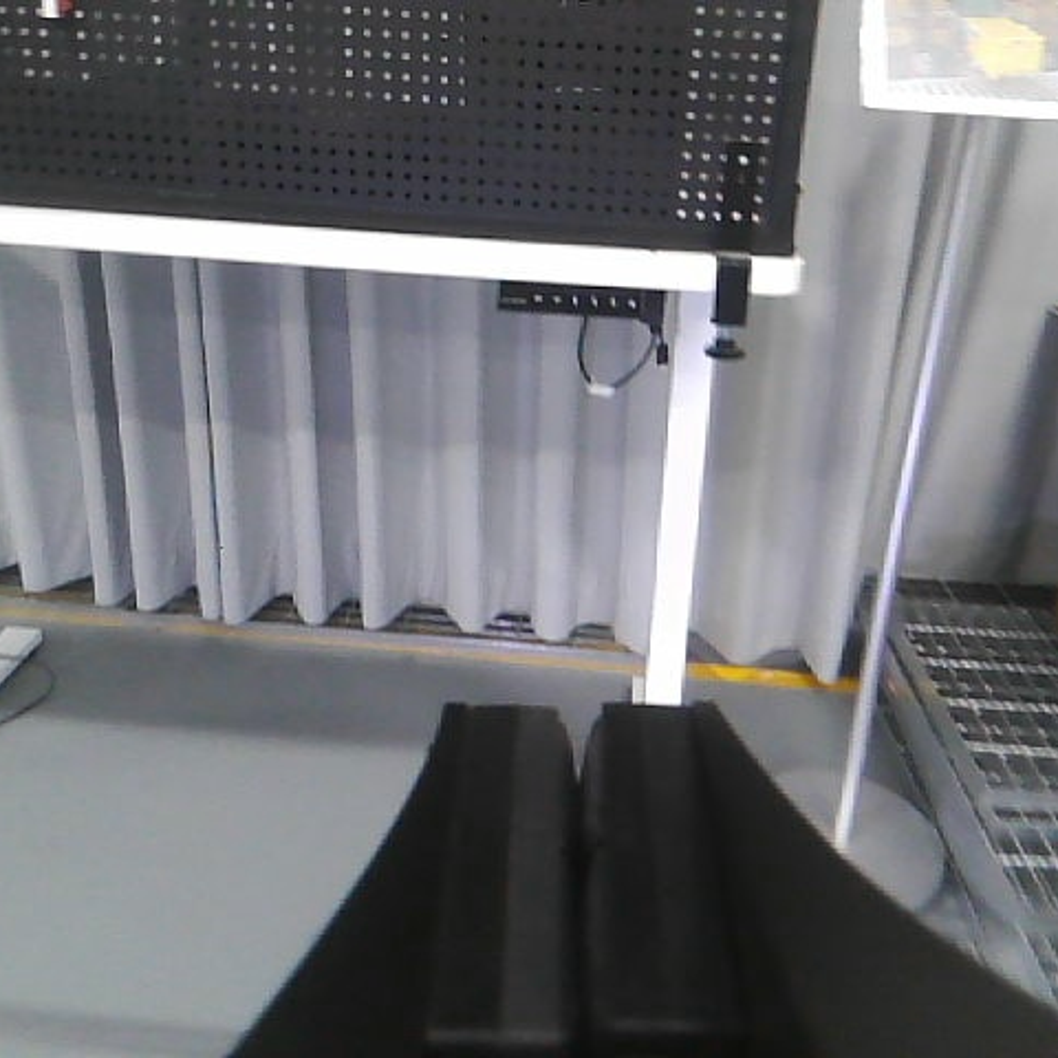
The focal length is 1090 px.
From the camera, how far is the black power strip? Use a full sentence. Along the camera's viewing axis, the black power strip is 97.9 centimetres out.
